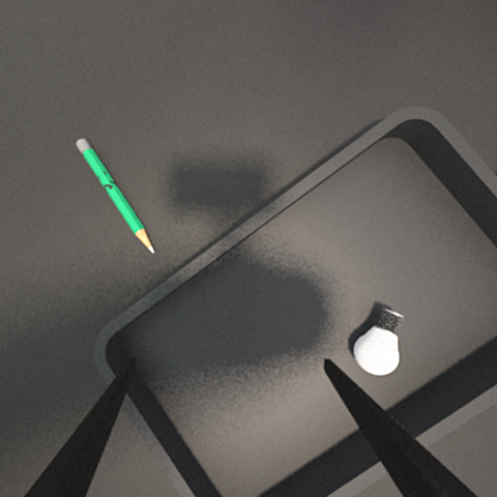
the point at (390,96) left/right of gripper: right
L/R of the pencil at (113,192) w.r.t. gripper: left
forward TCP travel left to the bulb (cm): 3.7
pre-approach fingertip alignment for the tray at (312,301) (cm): right 5.6; up 0.4
